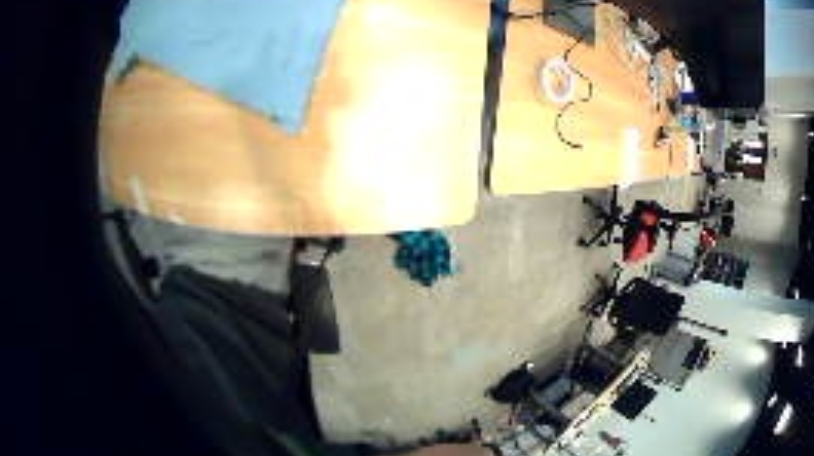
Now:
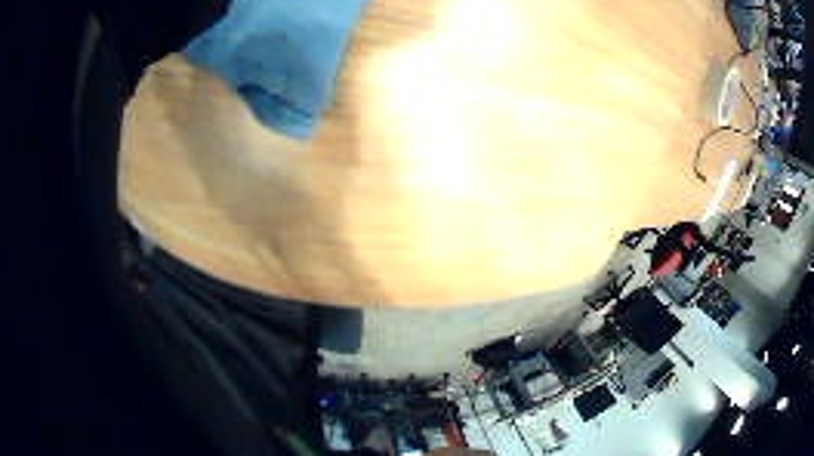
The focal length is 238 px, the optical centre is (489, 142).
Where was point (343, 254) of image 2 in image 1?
[307, 194]
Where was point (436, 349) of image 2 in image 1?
[452, 396]
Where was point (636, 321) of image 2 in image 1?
[642, 312]
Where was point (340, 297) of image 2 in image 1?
[307, 226]
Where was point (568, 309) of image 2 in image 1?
[569, 323]
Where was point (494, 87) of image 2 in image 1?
[355, 111]
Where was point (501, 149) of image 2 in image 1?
[364, 135]
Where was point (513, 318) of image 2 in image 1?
[516, 345]
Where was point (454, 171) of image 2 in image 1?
[347, 146]
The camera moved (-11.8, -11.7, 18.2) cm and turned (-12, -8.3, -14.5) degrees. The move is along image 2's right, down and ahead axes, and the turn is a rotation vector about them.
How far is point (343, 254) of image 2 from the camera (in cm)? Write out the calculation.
Match in image 1: (307, 194)
Lens distortion: too large to triangulate
Depth by eye ≈ 12.3 cm
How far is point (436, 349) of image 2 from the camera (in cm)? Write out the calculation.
Match in image 1: (452, 396)
Lens distortion: too large to triangulate
Depth by eye ≈ 156.0 cm
